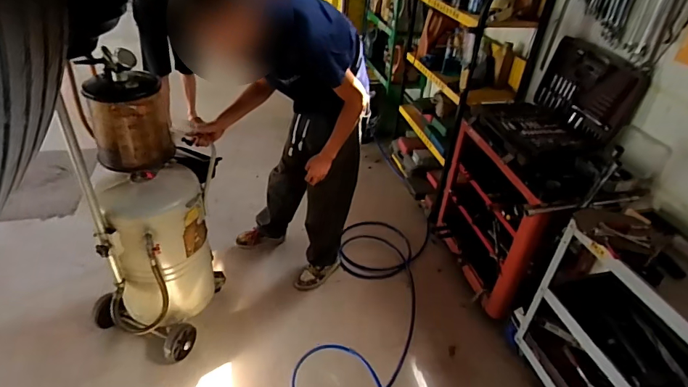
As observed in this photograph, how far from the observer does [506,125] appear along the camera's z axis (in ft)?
5.247

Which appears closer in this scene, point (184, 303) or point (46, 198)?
point (184, 303)

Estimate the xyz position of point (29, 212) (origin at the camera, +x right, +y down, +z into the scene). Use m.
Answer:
(-1.599, 0.098, 2.177)

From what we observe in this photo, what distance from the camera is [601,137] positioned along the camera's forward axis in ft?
4.898

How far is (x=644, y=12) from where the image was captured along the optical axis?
1340mm

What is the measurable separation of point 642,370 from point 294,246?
1427 millimetres

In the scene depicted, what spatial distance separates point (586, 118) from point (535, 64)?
0.368 metres

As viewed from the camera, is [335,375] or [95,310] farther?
[95,310]

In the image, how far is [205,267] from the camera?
1737 millimetres

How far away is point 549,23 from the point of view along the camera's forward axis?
1693mm

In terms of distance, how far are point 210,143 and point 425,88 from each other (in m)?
1.613

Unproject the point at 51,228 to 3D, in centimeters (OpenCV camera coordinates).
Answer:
(-152.0, 18.3, 222.8)

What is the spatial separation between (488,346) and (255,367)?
937mm

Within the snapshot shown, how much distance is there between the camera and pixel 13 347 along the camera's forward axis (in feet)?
5.282

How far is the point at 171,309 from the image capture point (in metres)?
1.646

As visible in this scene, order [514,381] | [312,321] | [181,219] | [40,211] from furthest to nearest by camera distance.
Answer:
[40,211], [312,321], [514,381], [181,219]

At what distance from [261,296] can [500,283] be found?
103.3 cm

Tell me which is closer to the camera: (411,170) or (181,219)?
(181,219)

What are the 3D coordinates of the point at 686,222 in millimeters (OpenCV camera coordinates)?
(1126, 97, 1410)

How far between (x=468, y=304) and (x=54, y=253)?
2.105m

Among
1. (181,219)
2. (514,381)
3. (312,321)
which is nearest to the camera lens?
(181,219)

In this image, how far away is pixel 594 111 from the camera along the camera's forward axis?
153.1 cm

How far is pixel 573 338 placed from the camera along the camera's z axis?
58.72 inches
